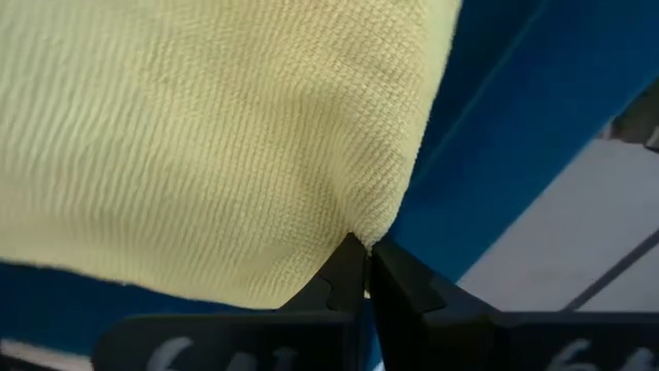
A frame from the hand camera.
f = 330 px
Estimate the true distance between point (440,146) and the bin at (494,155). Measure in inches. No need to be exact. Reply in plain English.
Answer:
Roughly 1in in a straight line.
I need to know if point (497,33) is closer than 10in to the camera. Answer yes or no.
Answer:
yes
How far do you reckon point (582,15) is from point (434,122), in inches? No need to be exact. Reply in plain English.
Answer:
Close to 3in.
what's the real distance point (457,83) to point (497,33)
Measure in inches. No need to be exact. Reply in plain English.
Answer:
Straight line: 1in.
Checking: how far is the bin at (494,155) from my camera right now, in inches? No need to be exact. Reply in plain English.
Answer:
Estimated at 7in.
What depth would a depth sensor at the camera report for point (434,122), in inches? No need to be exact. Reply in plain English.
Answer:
I'd estimate 7in.
